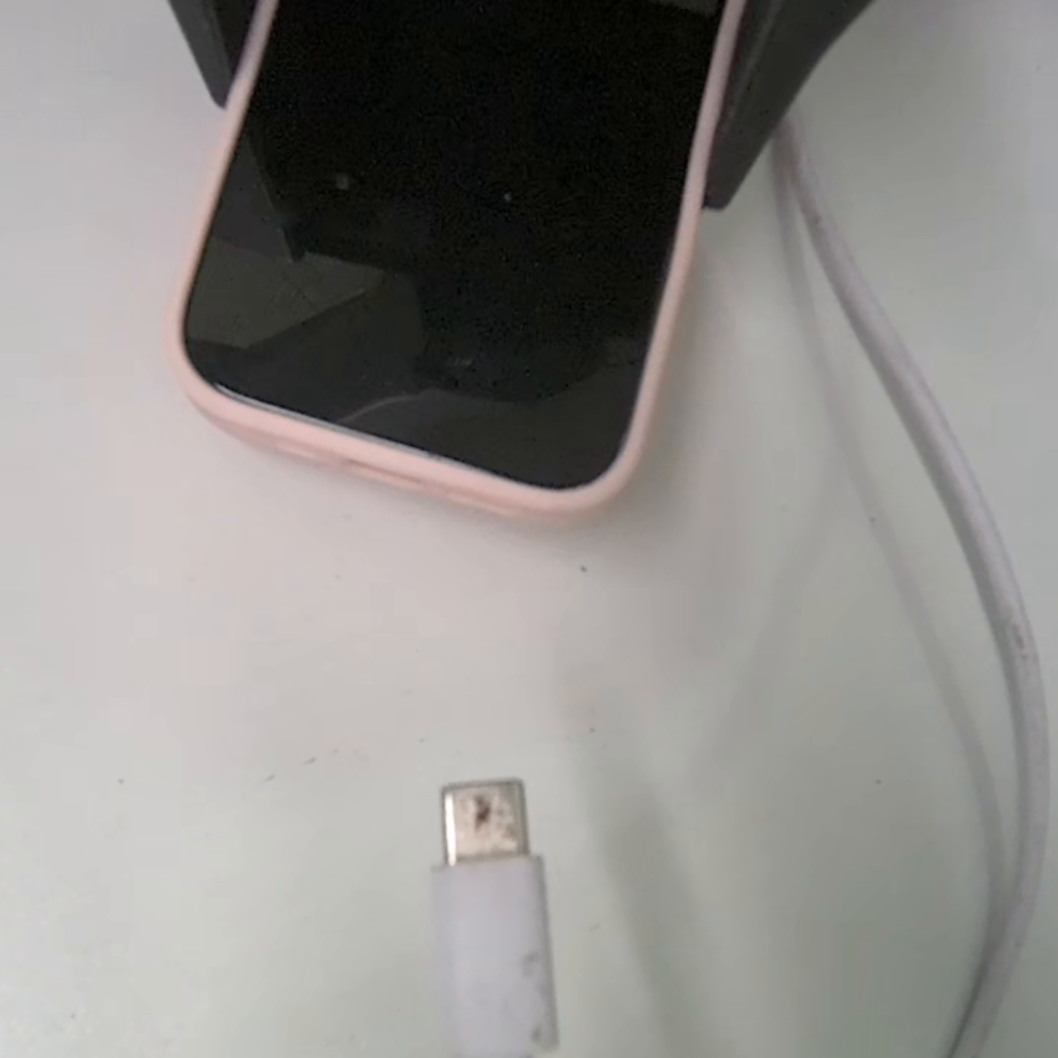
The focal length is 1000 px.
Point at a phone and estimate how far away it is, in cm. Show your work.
Position in the image: (447, 233)
Edges: (245, 54), (706, 163)
Apparent size = √((706 - 245)² + (163 - 54)²) = 474 px
Physical size ≈ 7.4 cm
Distance from the camera = focal length × physical size / apparent size = 1000 × 7.4 / 474 = 15.6 cm
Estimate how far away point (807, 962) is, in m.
0.185
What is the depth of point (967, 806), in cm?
19.8
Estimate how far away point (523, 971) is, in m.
0.088
